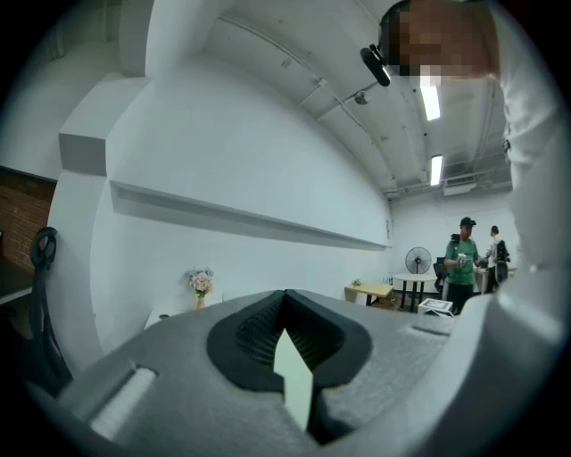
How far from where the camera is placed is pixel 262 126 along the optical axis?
1.07 m

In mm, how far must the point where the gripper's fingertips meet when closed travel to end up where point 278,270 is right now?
1139

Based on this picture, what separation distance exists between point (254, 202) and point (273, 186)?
226 mm

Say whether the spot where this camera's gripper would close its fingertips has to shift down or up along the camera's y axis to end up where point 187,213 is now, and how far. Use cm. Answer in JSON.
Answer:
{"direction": "up", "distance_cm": 14.2}

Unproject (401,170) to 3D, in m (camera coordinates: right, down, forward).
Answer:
(3.062, -1.497, 2.739)

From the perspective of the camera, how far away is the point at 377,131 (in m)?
1.92

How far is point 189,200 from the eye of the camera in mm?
728

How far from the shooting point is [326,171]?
160.4 centimetres

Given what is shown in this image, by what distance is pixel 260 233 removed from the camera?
1123mm

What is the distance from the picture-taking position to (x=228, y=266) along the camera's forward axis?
3.063 ft

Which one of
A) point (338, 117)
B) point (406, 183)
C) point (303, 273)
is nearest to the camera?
point (303, 273)

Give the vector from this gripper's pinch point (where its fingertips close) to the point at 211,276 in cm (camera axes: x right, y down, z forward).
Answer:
(-47.9, 26.4, 66.3)

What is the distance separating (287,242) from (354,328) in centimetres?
123.8

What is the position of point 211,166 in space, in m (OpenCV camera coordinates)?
(-0.487, -0.395, 0.774)

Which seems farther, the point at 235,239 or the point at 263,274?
the point at 263,274

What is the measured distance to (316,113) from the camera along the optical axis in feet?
5.37

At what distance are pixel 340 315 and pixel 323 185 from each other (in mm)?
1609

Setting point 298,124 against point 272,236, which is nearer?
point 272,236

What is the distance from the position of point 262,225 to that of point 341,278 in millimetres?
1448

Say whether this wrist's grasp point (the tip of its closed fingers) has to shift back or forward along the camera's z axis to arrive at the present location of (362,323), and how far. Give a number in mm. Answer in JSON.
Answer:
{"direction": "back", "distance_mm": 53}

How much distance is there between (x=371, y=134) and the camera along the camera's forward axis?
2010 mm

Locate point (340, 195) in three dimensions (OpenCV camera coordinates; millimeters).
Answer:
(755, -438, 1754)

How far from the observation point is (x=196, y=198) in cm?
70.8

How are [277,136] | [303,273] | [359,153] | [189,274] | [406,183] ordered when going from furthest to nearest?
[406,183]
[359,153]
[303,273]
[277,136]
[189,274]

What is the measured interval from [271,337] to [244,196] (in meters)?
0.91

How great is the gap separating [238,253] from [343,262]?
5.145ft

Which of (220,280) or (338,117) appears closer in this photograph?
(220,280)
